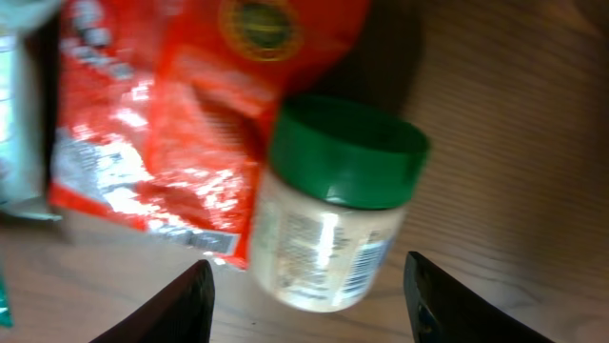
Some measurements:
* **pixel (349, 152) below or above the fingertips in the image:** Above
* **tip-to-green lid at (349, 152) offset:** Right by 17 millimeters, up by 31 millimeters, forward by 30 millimeters
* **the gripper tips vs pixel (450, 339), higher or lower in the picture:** Higher
